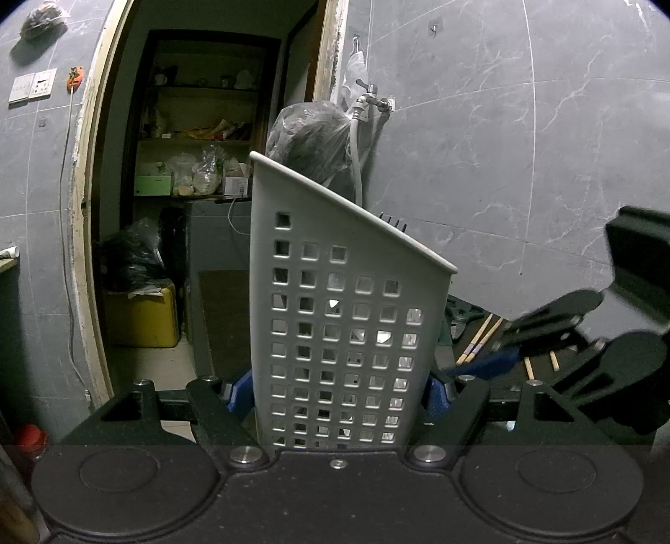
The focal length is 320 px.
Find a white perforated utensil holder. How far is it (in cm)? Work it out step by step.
Position in the image: (347, 299)
Opposite edges: (250, 300), (445, 302)
Span in pixels = √((445 - 250)² + (302 - 300)²) = 195 px
Actual span ≈ 6.8 cm
Depth = focal length × actual span / span in pixels = 320 × 6.8 / 195 = 11.2 cm
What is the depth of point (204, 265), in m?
1.19
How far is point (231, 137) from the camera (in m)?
1.82
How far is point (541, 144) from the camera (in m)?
0.42
